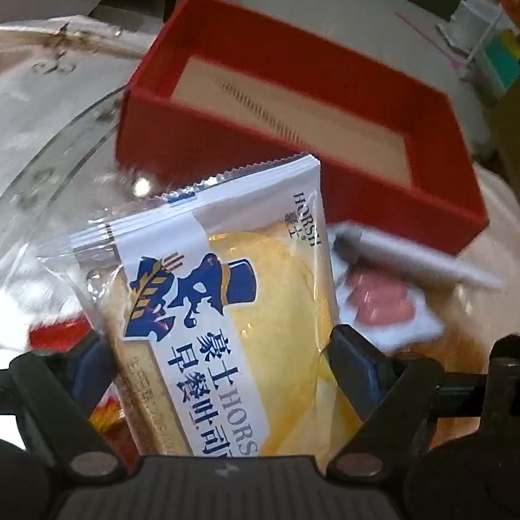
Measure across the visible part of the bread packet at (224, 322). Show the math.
Actual size ≈ 7.1 cm
Endpoints: (109, 339), (336, 306)
Size in pixels = √((336 - 109)² + (339 - 306)²) = 229 px
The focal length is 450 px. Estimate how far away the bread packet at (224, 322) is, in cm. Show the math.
Distance = focal length × actual size / size in pixels = 450 × 7.1 / 229 = 14.0 cm
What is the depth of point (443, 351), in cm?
26.0
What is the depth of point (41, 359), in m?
0.096
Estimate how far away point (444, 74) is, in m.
1.291
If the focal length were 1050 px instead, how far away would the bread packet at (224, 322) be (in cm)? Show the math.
Distance = focal length × actual size / size in pixels = 1050 × 7.1 / 229 = 32.6 cm
